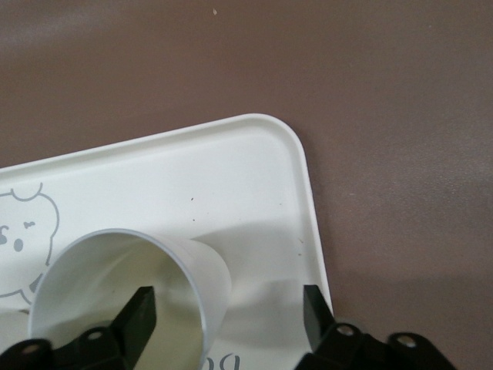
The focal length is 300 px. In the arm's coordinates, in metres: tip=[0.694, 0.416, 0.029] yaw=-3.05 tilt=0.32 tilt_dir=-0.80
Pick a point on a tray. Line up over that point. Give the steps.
Tray: at (225, 183)
Going straight down, the gripper lands at: (228, 294)
Gap right in the picture ≈ -0.009 m
Gap up in the picture ≈ 0.066 m
Picture right, in the arm's axes = (cos(yaw), sin(yaw)) = (cos(-3.05), sin(-3.05)) = (-0.996, -0.091)
Picture up, in the arm's axes = (-sin(yaw), cos(yaw)) = (0.091, -0.996)
Move = gap right * picture right + gap up * picture up = -0.009 * (-0.996, -0.091) + 0.066 * (0.091, -0.996) = (0.015, -0.065) m
New position = tip + move = (0.694, 0.416) + (0.015, -0.065) = (0.709, 0.351) m
Distance to move = sqrt(0.015^2 + (-0.065)^2) = 0.067 m
Lined up already (within 0.02 m)? 0.067 >= 0.02, so no
